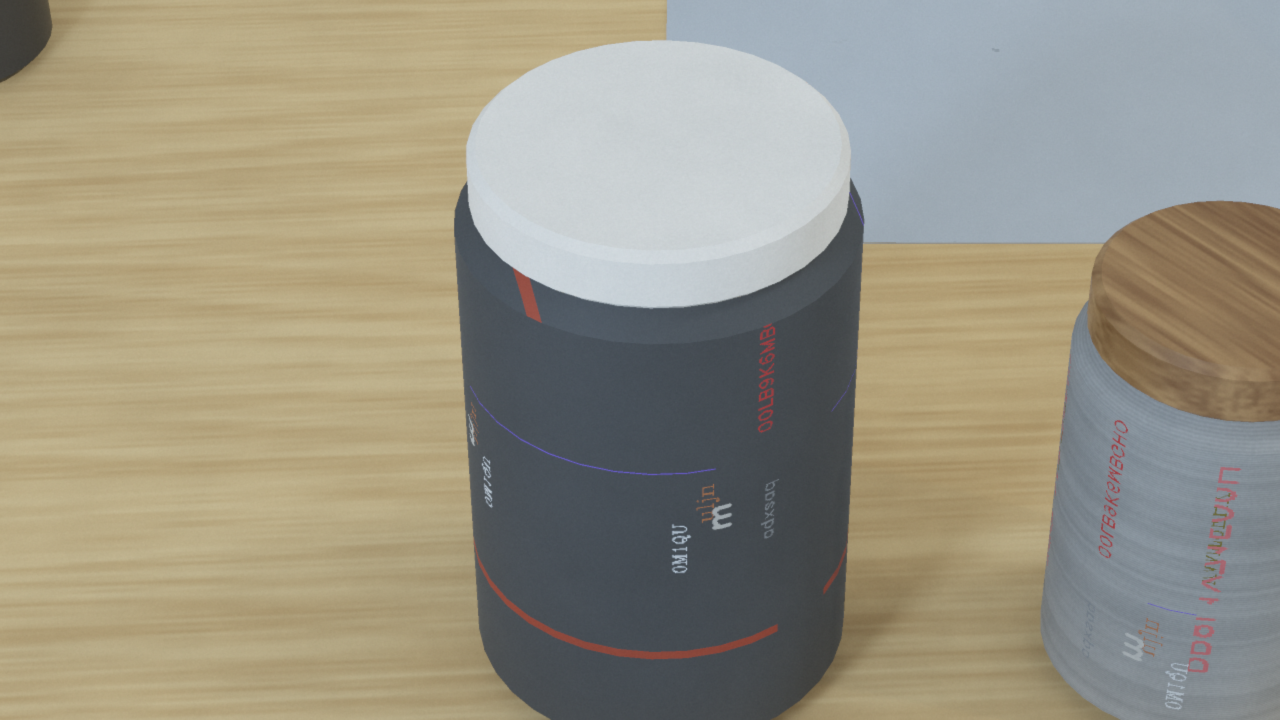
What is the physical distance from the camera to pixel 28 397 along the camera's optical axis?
0.765 m

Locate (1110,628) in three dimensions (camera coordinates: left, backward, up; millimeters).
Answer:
(-108, -647, -62)

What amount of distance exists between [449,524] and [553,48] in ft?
0.739

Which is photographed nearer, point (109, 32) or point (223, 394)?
point (223, 394)

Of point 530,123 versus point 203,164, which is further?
point 203,164

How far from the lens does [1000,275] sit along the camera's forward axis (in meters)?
0.804

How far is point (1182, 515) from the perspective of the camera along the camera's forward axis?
2.018 ft

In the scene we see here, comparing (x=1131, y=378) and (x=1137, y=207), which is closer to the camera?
(x=1131, y=378)

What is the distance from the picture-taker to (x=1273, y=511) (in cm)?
61.2

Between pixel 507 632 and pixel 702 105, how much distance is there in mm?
135

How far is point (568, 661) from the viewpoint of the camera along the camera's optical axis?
0.646 metres

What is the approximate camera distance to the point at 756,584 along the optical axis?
2.068ft

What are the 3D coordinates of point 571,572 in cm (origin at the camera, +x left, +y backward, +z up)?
(1.5, -62.7, -4.7)

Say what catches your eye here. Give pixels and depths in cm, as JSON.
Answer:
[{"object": "jar", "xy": [659, 381], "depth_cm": 58.6}]

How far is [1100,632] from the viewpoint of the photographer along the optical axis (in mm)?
650

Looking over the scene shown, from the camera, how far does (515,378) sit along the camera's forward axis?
60.1cm

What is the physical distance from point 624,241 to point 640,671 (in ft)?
0.382

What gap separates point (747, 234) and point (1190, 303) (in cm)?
10.4
